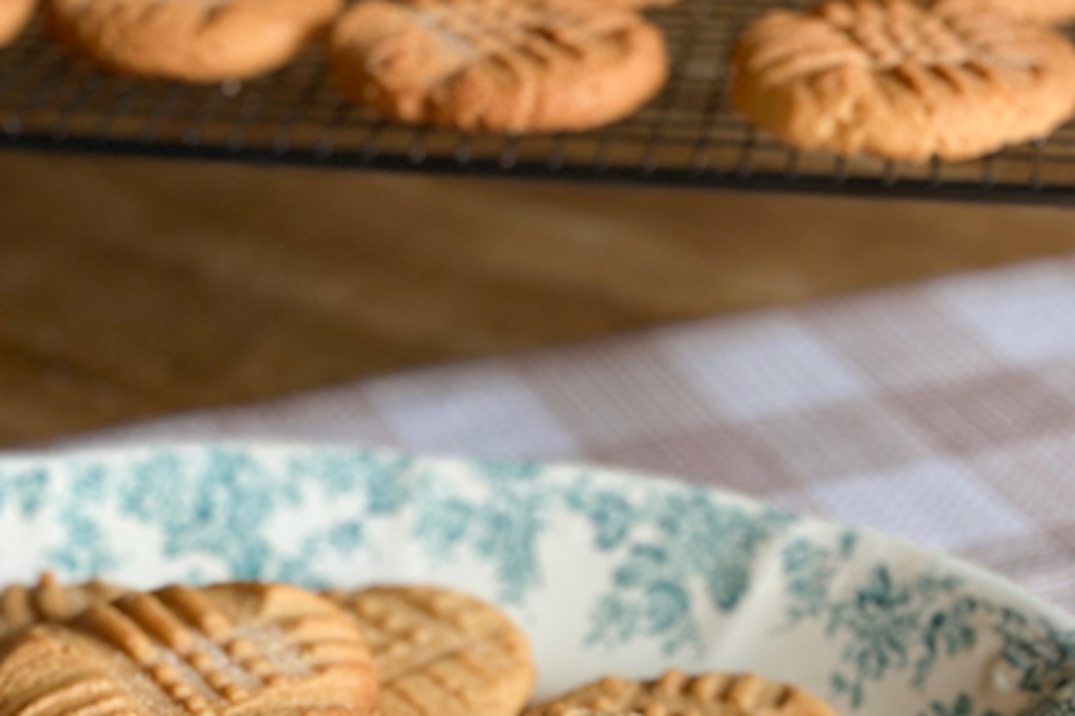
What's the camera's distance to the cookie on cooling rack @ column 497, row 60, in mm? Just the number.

571

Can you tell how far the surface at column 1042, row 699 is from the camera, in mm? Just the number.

483

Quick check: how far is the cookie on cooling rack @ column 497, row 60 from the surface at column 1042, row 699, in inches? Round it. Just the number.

7

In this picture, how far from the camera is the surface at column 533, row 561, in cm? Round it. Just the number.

53

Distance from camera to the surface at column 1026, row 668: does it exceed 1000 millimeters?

No

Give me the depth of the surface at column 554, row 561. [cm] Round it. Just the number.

53

